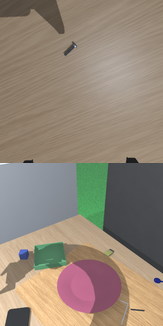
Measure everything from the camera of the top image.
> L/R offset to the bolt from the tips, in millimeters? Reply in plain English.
The left/right gap between the gripper fingers and the bolt measures 10 mm left.
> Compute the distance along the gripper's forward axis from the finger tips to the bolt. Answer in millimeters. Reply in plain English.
Projected onto the approach axis, the distance from the fingertips to the bolt comes to 154 mm.
